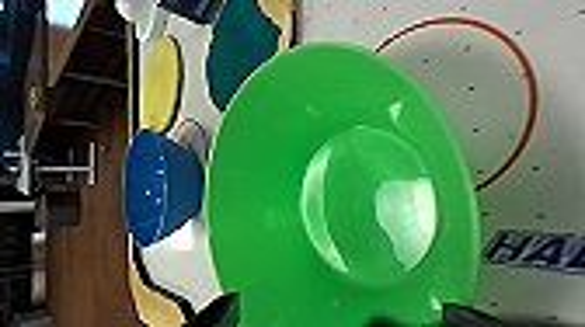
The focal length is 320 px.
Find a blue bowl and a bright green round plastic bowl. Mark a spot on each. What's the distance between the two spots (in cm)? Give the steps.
Blue bowl: at (172, 186), depth ≈ 36.4 cm
Bright green round plastic bowl: at (342, 206), depth ≈ 23.6 cm
Difference in the image plane ≈ 17.6 cm
Depth difference = 36.4 - 23.6 = 12.8 cm
Total distance = √(difference in the image plane² + depth difference²) = √(17.6² + 12.8²) = 21.8 cm
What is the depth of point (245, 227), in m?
0.240
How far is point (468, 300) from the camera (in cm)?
10.0
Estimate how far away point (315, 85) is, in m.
0.197
